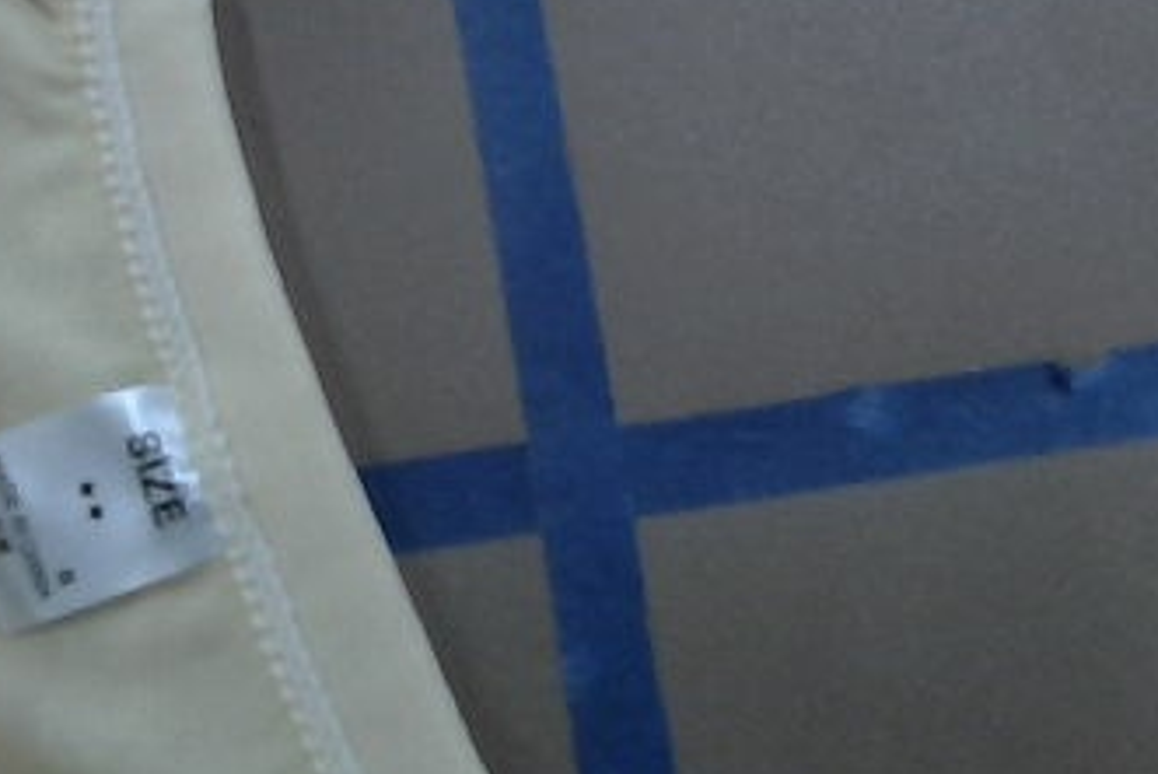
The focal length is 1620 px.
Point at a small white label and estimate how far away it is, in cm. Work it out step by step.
Position in the image: (78, 509)
Opposite edges: (48, 418), (114, 599)
Size in the image = √((114 − 48)² + (599 − 418)²) = 193 px
True size ≈ 2.0 cm
Depth = focal length × true size / size in the image = 1620 × 2.0 / 193 = 16.8 cm
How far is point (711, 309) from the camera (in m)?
0.176
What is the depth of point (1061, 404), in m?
0.171
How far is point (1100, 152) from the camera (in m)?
0.177
